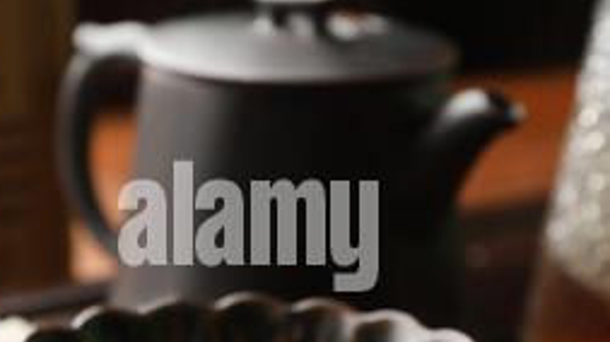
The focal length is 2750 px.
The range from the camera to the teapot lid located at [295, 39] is 60.7 centimetres.
